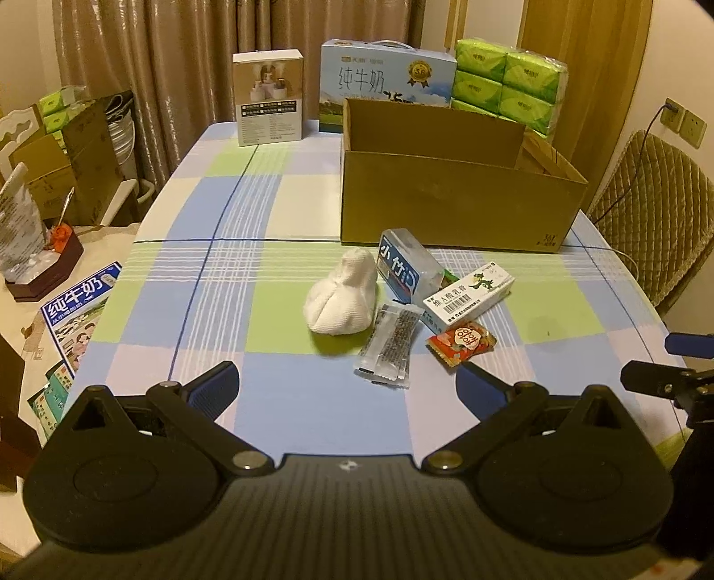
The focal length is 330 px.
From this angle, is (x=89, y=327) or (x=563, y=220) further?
(x=89, y=327)

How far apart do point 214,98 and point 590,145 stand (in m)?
1.533

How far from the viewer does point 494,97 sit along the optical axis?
24.71 inches

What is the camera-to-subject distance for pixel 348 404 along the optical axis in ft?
0.887

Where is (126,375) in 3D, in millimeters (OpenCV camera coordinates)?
(-217, 90, 263)

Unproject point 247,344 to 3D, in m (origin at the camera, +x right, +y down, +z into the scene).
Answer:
(-0.097, 0.058, 0.306)

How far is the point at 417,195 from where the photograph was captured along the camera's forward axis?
0.364m

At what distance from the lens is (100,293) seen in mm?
534

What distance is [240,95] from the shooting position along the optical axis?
52.3 centimetres

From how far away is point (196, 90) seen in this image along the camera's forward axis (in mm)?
1275

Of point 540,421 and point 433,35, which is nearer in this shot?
point 540,421

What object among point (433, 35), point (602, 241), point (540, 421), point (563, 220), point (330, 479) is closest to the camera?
point (330, 479)

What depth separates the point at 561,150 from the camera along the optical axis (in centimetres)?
79.3

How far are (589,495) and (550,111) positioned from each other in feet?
2.494

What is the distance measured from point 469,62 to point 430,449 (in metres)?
0.776

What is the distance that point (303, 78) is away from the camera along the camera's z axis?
0.536 m

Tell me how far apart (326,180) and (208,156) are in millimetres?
254

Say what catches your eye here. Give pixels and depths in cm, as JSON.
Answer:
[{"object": "blue label", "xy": [402, 268], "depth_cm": 33.4}, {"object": "red sweet wrapper", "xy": [460, 337], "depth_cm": 30.6}]
